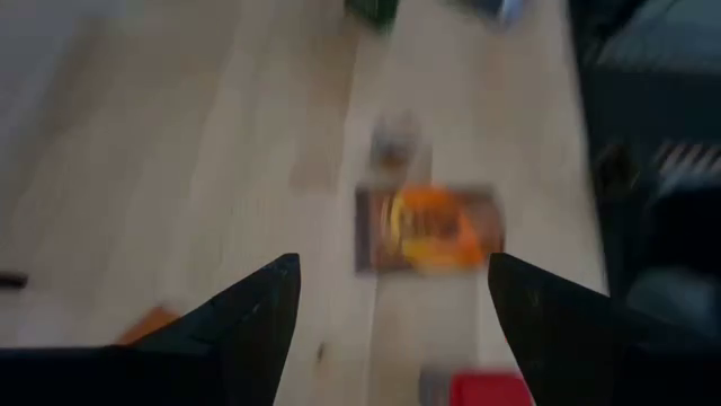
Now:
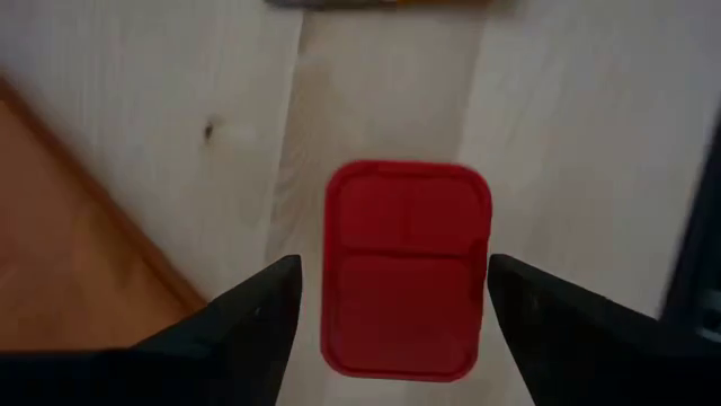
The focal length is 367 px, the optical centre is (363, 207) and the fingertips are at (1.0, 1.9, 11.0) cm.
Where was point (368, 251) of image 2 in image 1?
out of view
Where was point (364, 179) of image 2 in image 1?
[471, 386]
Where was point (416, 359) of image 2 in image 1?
out of view
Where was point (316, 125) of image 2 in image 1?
[389, 345]
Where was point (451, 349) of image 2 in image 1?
out of view
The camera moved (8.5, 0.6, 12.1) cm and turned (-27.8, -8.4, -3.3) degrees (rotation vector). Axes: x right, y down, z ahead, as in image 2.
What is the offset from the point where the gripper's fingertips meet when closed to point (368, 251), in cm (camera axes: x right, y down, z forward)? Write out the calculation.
Same point in image 1: out of view, so can't triangulate
Depth by eye ≈ 10.3 cm
Right of the camera = (x - centre x) × depth / focal length = (368 - 363) × 10.3 / 367 = 0.1 cm
Down from the camera = (y - centre y) × depth / focal length = (251 - 207) × 10.3 / 367 = 1.2 cm
Offset = (right, down, depth) - fingertips = (0.1, 1.2, 10.3) - (1.0, 1.9, 11.0) = (-0.9, -0.7, -0.7) cm
Between the fingers? yes
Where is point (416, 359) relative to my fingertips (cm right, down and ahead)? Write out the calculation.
Same point in image 1: out of view, so can't triangulate
Depth by eye ≈ 10.6 cm
Right of the camera = (x - centre x) × depth / focal length = (416 - 363) × 10.6 / 367 = 1.5 cm
Down from the camera = (y - centre y) × depth / focal length = (359 - 207) × 10.6 / 367 = 4.4 cm
Offset = (right, down, depth) - fingertips = (1.5, 4.4, 10.6) - (1.0, 1.9, 11.0) = (0.5, 2.5, -0.4) cm
Between the fingers? no
